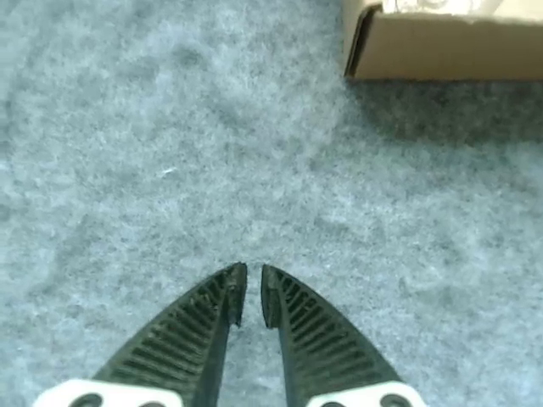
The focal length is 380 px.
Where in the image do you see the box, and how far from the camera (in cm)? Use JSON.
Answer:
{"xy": [441, 51], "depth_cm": 12.3}

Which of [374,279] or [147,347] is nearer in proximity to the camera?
[147,347]

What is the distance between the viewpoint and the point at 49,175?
14.3 centimetres

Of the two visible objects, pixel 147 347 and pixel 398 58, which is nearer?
pixel 147 347

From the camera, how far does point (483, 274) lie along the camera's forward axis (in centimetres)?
13.3

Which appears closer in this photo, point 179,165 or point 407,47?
point 407,47

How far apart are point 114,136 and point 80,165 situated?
0.02 meters

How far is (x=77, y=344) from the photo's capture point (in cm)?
13.3

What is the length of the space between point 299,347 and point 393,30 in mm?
91

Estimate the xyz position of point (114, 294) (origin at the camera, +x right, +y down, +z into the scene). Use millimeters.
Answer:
(-59, 32, 136)

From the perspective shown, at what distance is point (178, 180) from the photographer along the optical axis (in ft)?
0.46

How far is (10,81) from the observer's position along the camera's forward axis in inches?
5.86

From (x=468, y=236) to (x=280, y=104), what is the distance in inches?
3.27

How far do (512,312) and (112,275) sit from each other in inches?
5.50

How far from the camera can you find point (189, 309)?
101mm

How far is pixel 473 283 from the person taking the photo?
0.13 m

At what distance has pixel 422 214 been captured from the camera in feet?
0.45

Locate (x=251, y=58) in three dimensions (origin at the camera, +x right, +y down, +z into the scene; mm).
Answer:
(-12, -56, 147)
